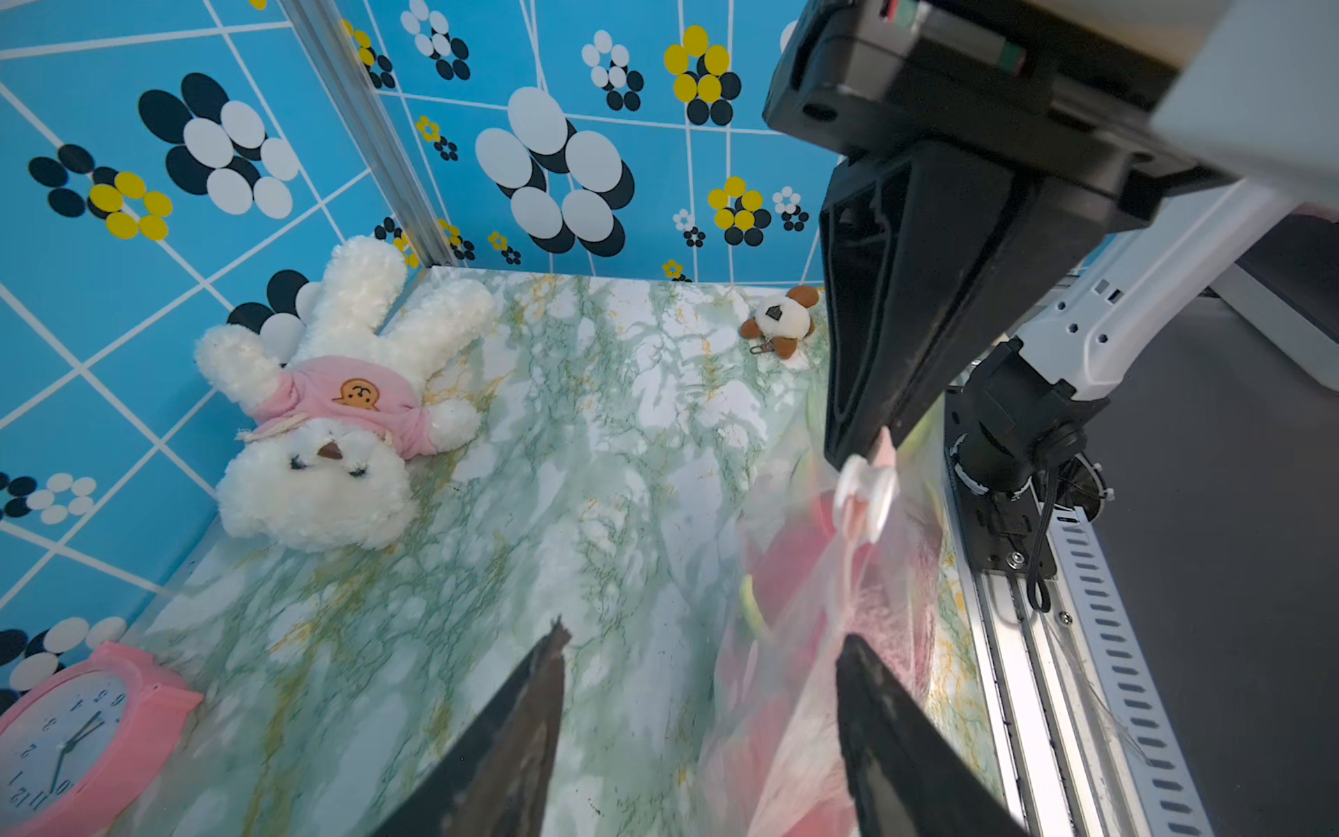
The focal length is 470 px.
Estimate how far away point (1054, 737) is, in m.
0.34
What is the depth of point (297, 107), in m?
0.53
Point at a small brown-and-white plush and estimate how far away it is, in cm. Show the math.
Position in the image: (778, 321)
Opposite edges: (762, 299), (808, 335)
Apparent size = √((808 - 762)² + (335 - 299)²) = 58 px
Real size ≈ 7.1 cm
Distance = focal length · real size / apparent size = 470 · 7.1 / 58 = 57.5 cm
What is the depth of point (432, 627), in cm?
40.1
